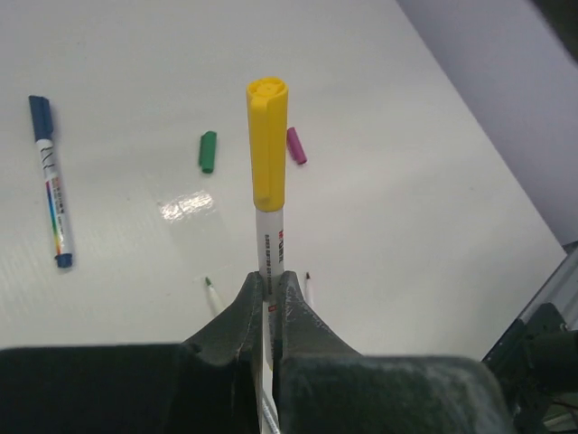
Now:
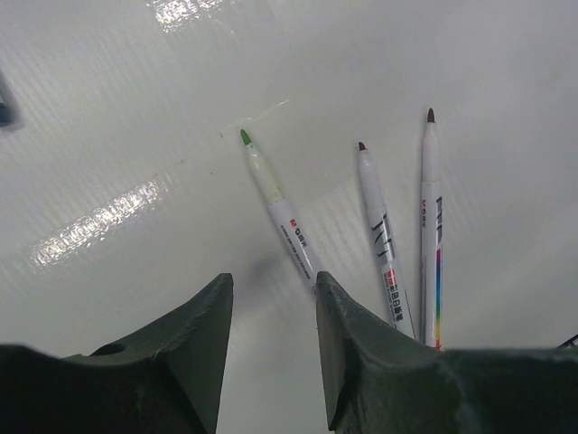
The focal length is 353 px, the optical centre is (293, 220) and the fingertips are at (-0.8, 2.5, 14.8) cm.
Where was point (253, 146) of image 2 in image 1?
[212, 286]
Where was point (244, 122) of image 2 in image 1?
[207, 275]
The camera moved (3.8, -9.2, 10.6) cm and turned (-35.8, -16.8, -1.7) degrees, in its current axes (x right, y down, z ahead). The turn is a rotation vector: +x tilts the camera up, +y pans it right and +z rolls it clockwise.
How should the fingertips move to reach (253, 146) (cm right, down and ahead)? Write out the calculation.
Match in image 1: (212, 286)
Lens distortion: small
With the camera's turn undone = (212, 286) rotated by (35.8, 16.8, 1.7) degrees = (320, 52)
Parallax in y = 52 - 146 = -94 px
Pixels from centre = 52 - 220 = -168 px
Depth = (focal length × move down - pixels from centre × move ahead) / parallax = (353 × (-9.2) - (-168) × 10.6) / (-94) = (-3247.6 - (-1780.8)) / (-94) = -1466.8 / (-94) = 15.6 cm
Right of the camera = (x - centre x) × depth / focal length = (253 - 293) × 15.6 / 353 = -1.8 cm
Down from the camera = (y - centre y) × depth / focal length = (146 - 220) × 15.6 / 353 = -3.3 cm
Offset = (right, down, depth) - fingertips = (-1.8, -3.3, 15.6) - (-0.8, 2.5, 14.8) = (-1.0, -5.8, 0.8) cm
Between the fingers? no
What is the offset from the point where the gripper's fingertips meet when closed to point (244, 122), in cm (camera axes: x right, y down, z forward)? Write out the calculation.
Match in image 1: (207, 275)
Lens distortion: small
With the camera's turn undone = (207, 275) rotated by (35.8, 16.8, 1.7) degrees = (314, 39)
Parallax in y = 39 - 122 = -83 px
Pixels from centre = 39 - 220 = -181 px
Depth = (focal length × move down - pixels from centre × move ahead) / parallax = (353 × (-9.2) - (-181) × 10.6) / (-83) = (-3247.6 - (-1918.6)) / (-83) = -1329 / (-83) = 16.0 cm
Right of the camera = (x - centre x) × depth / focal length = (244 - 293) × 16.0 / 353 = -2.2 cm
Down from the camera = (y - centre y) × depth / focal length = (122 - 220) × 16.0 / 353 = -4.4 cm
Offset = (right, down, depth) - fingertips = (-2.2, -4.4, 16.0) - (-0.8, 2.5, 14.8) = (-1.4, -6.9, 1.2) cm
Between the fingers? no
